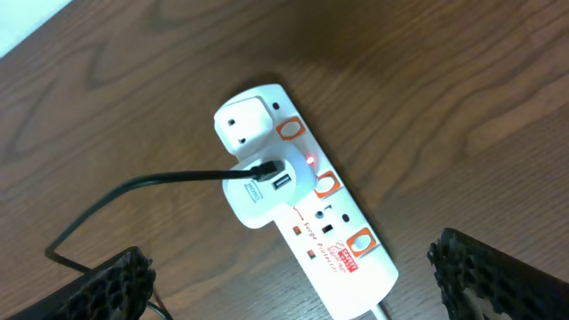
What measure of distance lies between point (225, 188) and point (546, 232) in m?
0.256

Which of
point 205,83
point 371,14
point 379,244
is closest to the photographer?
point 379,244

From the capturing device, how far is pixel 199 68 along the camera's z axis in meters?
0.286

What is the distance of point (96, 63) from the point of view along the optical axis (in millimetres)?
310

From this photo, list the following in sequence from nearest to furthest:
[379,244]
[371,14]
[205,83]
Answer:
[379,244]
[371,14]
[205,83]

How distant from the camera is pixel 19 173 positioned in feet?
1.069

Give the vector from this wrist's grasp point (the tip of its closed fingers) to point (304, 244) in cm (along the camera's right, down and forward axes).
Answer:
(1.9, 3.6, 14.2)

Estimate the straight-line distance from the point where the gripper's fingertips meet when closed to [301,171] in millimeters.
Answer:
119

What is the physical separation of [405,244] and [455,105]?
12.5 cm

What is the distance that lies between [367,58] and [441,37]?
63 mm

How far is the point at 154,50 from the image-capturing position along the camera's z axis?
29.7 centimetres

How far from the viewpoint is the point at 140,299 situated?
0.300ft

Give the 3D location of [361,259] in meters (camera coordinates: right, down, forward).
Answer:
(0.063, 0.080, 0.228)

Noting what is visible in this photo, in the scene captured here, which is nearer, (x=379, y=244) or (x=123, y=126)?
(x=379, y=244)

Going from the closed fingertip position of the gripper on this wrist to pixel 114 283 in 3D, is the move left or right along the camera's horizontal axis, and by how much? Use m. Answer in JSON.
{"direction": "left", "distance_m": 0.046}

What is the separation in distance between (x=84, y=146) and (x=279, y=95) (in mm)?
224

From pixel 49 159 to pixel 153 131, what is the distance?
133mm

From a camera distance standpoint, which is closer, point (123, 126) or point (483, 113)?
point (483, 113)

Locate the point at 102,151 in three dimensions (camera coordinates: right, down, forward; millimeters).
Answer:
(-191, -8, 305)

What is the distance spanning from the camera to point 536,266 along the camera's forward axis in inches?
8.98

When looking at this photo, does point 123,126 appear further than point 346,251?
Yes

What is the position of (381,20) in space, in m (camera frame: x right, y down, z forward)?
(0.089, -0.124, 0.256)

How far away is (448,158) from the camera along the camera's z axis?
9.55 inches

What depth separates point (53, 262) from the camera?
314 millimetres

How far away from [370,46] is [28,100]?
37.7cm

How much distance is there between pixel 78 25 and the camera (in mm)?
316

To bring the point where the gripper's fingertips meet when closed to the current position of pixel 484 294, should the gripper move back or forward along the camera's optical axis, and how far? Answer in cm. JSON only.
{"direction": "back", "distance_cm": 2.4}
